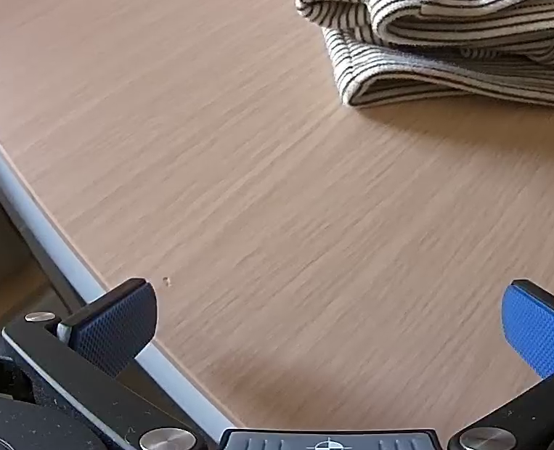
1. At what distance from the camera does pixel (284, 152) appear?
21.1 cm.
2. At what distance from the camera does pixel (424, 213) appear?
19.9 cm.
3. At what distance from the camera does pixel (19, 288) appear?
63.0 cm.
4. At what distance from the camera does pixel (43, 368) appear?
7.9 cm.
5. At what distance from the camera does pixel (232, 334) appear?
17.1 cm.
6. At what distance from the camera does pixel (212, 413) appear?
16.2 cm.
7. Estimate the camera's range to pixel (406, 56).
21.6 cm.
